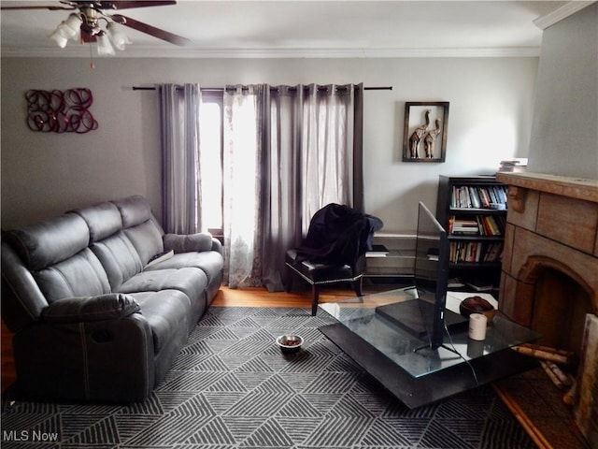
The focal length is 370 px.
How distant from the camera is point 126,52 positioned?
3822 millimetres

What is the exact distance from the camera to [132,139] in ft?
13.2

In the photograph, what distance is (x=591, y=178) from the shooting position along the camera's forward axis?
7.21 feet

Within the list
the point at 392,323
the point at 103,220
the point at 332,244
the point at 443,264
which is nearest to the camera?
the point at 443,264

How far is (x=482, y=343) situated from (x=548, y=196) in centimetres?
104

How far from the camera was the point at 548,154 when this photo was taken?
2596 millimetres

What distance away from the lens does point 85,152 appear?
4043mm

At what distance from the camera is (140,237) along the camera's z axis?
11.3 ft

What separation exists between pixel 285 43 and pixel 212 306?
2.66 metres

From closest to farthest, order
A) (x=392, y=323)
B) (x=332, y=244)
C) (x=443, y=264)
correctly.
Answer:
(x=443, y=264) → (x=392, y=323) → (x=332, y=244)

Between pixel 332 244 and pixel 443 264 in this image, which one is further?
pixel 332 244

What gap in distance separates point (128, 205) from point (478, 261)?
352 cm

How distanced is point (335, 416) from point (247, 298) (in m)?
1.85

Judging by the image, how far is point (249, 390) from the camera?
2.29 meters

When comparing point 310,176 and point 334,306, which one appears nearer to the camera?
point 334,306

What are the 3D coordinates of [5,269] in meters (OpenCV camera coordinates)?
(-1.61, 0.25, 2.02)

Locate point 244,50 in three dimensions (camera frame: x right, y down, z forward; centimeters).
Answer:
(-57, -179, 382)

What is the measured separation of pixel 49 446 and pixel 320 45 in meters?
3.72

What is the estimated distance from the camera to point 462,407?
2.15 meters

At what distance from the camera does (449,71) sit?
3.86 metres

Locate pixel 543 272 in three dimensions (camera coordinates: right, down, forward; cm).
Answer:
(172, 34, 260)

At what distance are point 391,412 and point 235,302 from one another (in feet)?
6.39

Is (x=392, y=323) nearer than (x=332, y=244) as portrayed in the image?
Yes
